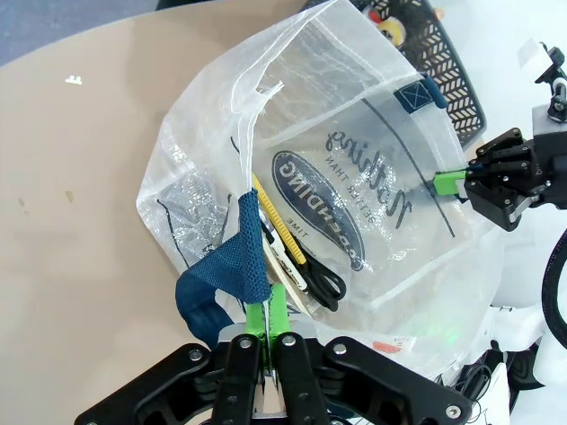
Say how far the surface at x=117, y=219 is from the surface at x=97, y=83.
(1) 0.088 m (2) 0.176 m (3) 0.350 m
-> 2
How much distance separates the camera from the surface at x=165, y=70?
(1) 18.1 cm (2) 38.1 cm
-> 2
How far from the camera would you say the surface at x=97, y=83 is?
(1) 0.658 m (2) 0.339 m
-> 2
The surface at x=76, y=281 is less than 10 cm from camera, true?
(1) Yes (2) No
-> 2
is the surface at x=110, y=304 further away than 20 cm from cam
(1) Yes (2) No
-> 1
